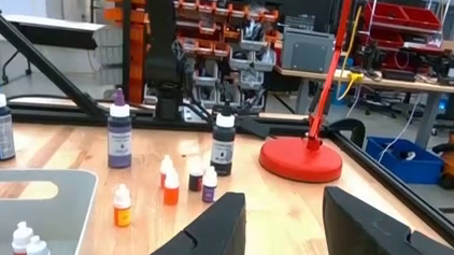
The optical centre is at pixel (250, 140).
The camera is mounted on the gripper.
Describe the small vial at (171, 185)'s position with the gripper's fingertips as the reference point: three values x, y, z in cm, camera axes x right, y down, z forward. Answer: -11.2, 3.6, 33.3
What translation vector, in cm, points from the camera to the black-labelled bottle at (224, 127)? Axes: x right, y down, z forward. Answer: -4.0, -2.3, 52.2
